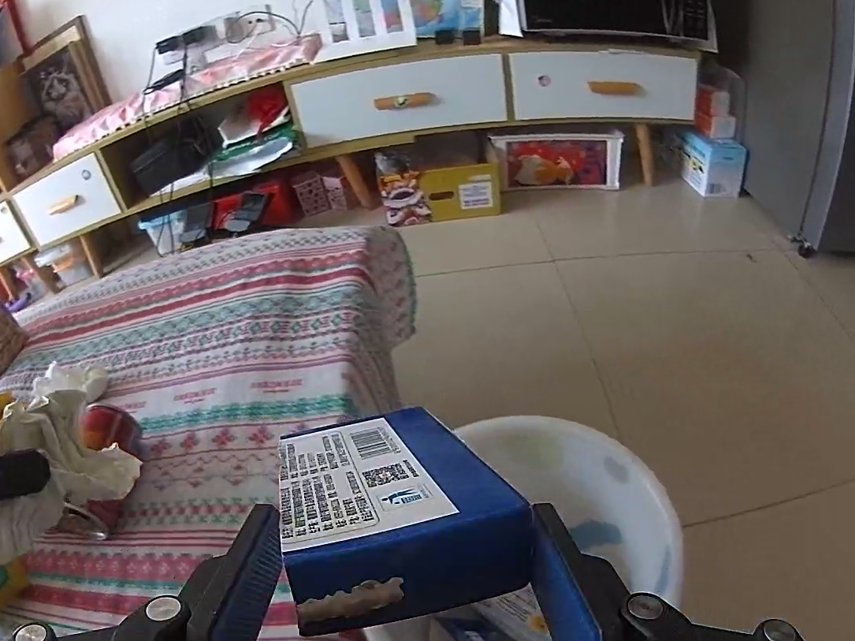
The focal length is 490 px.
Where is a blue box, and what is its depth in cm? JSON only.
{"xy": [395, 523], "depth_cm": 10.3}
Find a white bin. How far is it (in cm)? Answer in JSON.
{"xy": [605, 494], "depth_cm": 30.1}
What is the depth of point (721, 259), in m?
0.863
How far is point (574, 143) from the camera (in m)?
1.039
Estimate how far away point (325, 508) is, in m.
0.114
